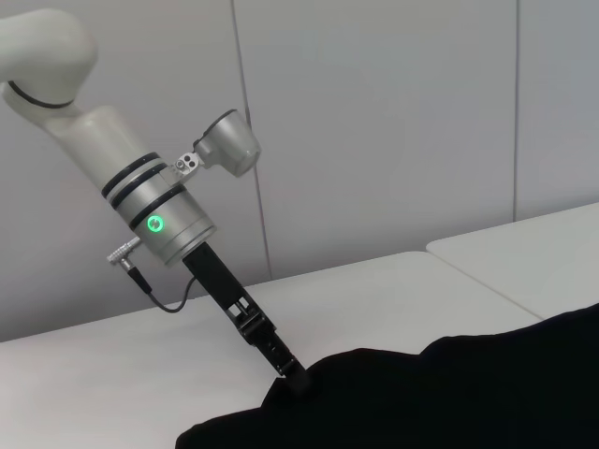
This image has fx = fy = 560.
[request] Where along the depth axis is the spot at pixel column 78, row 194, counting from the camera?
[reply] 71.7 cm
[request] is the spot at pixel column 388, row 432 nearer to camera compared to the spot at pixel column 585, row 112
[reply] Yes
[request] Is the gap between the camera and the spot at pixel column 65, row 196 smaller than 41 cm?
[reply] No
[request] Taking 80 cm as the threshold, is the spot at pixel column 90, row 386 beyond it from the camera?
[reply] No
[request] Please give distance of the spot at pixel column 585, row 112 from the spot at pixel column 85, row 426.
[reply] 78.0 cm
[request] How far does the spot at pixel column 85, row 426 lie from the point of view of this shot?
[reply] 49.3 cm
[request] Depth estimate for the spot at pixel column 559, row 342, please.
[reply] 52.7 cm
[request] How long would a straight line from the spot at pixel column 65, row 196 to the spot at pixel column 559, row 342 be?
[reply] 58.4 cm
